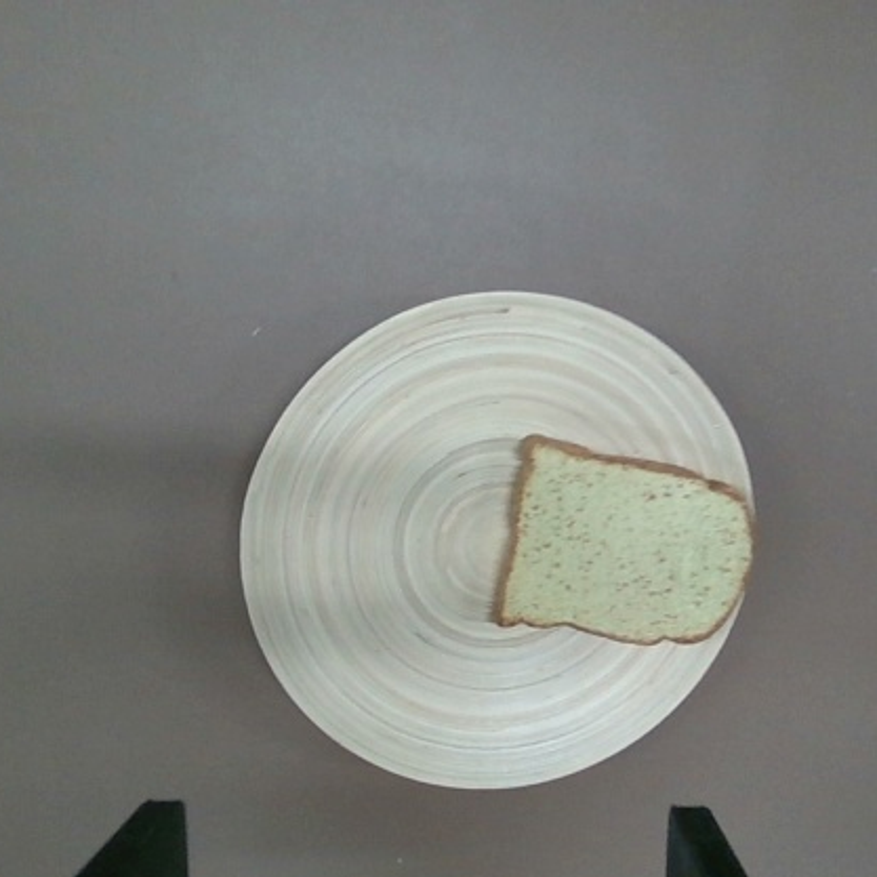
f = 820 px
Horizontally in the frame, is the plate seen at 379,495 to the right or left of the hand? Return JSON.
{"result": "left"}
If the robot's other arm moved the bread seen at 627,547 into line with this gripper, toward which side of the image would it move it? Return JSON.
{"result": "left"}
